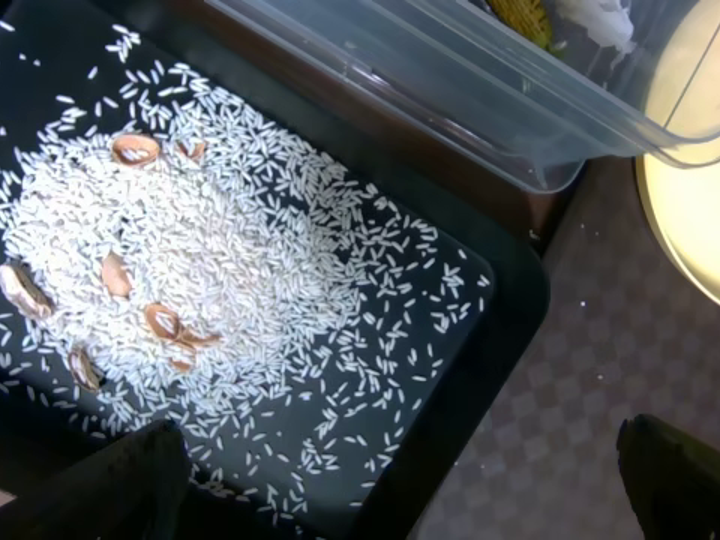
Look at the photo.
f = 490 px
Q1. So is pixel (261, 165) further from the camera than 10 centimetres, would you say? True or false?
A1. True

Q2. Kindly provide the distance between pixel (434, 33) and pixel (710, 324). I need it in cm.
A2. 22.3

Q3. From the camera's point of view, is pixel (434, 33) or pixel (710, 324) farther away?
A3. pixel (710, 324)

Q4. Is it more than 40 centimetres from the camera to pixel (68, 114)? True or false?
A4. False

Q5. depth of pixel (32, 153)
I need it in cm.
A5. 22.2

Q6. How far into the scene is pixel (572, 203), counting from the camera (cm)?
A6. 24.1

Q7. What is the distance between the camera and pixel (153, 137) (cm)?
A7. 22.4

